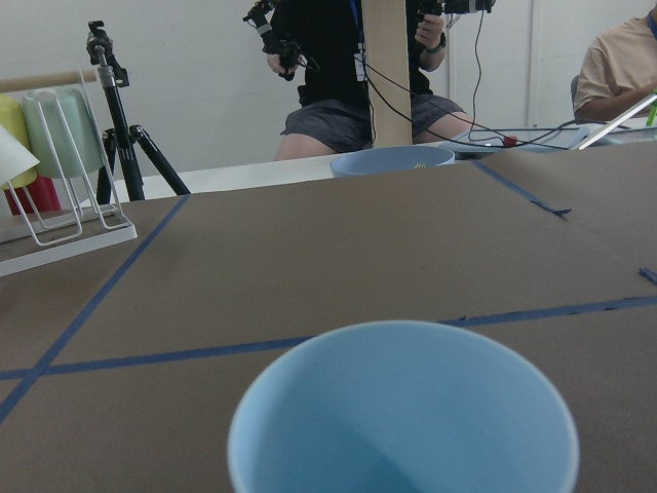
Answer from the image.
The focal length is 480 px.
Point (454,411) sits 13.9 centimetres from the camera.
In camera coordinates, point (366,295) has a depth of 34.1 centimetres.
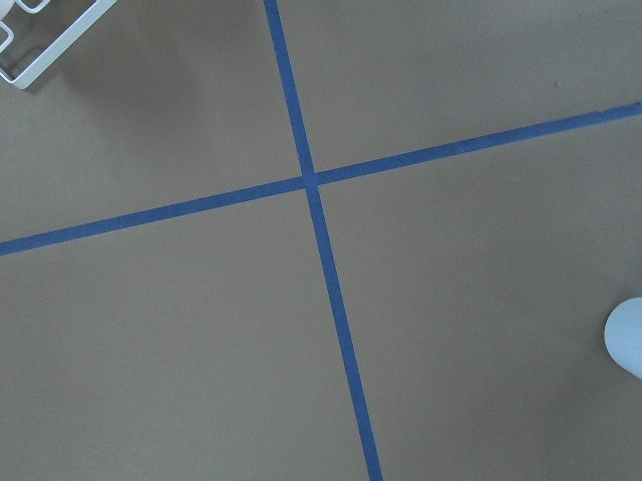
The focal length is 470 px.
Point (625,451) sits 35.8 centimetres from the camera.
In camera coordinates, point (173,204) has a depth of 36.3 centimetres.
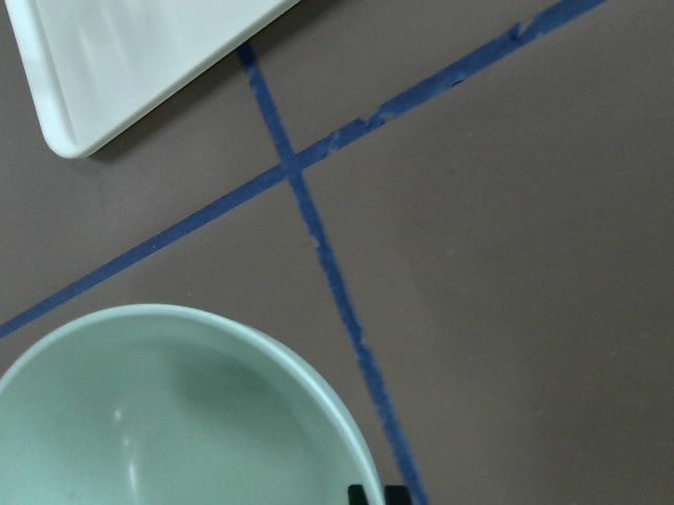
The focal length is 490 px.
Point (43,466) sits 18.5 centimetres from the camera.
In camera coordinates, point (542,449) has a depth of 21.7 centimetres.
